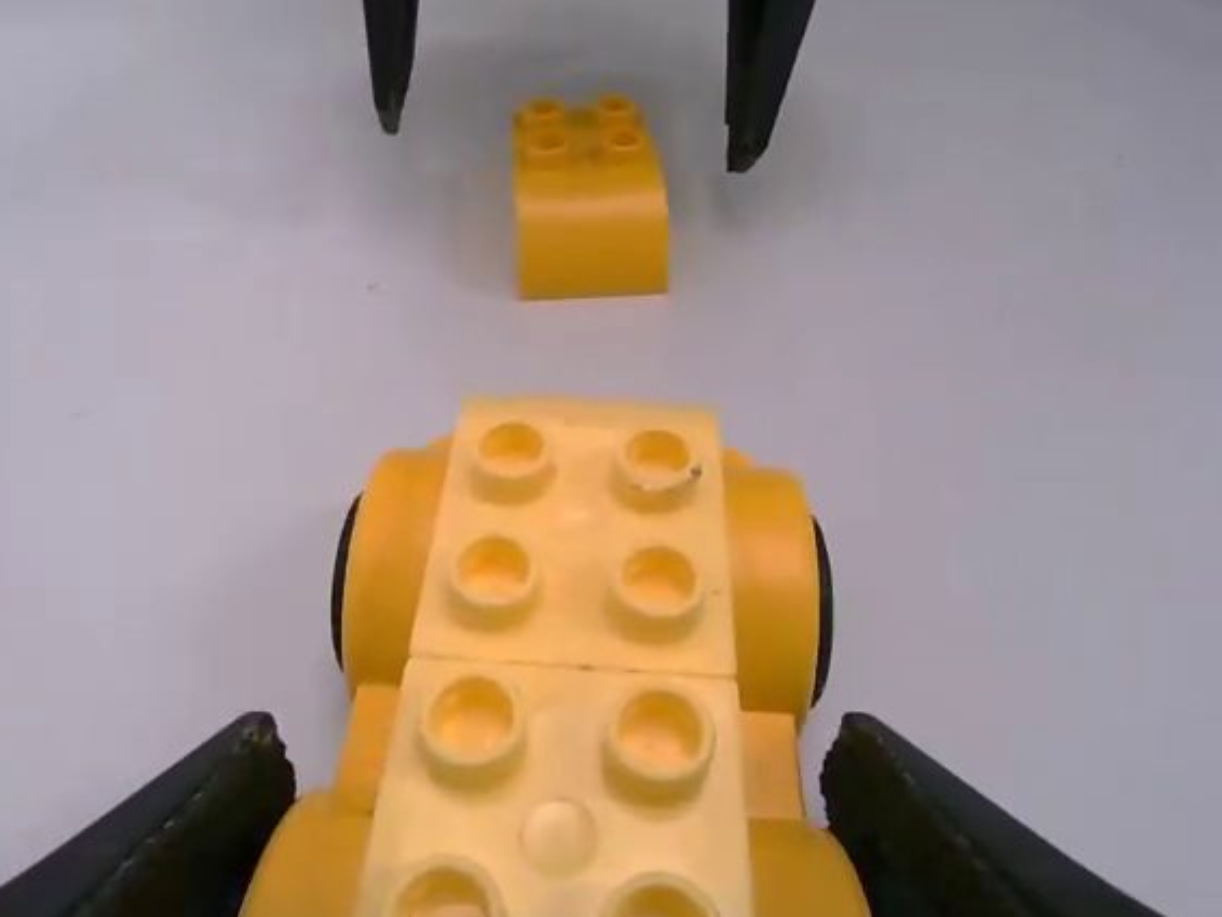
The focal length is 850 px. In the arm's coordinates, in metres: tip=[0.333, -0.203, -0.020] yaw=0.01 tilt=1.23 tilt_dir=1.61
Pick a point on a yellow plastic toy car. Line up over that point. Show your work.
Yellow plastic toy car: at (578, 524)
Spot straight below the gripper: (552, 761)
Error right in the picture ≈ 0.005 m
Error up in the picture ≈ 0.016 m
Picture right, in the arm's axes = (cos(yaw), sin(yaw)) = (cos(0.01), sin(0.01)) = (1.000, 0.010)
Picture up, in the arm's axes = (-sin(yaw), cos(yaw)) = (-0.010, 1.000)
Move = error right * picture right + error up * picture up = 0.005 * (1.000, 0.010) + 0.016 * (-0.010, 1.000) = (0.005, 0.016) m
Target = tip + move = (0.333, -0.203) + (0.005, 0.016) = (0.338, -0.187) m
Distance to move = sqrt(0.005^2 + 0.016^2) = 0.017 m
Lined up already (within 0.02 m)? 0.017 < 0.02, so yes
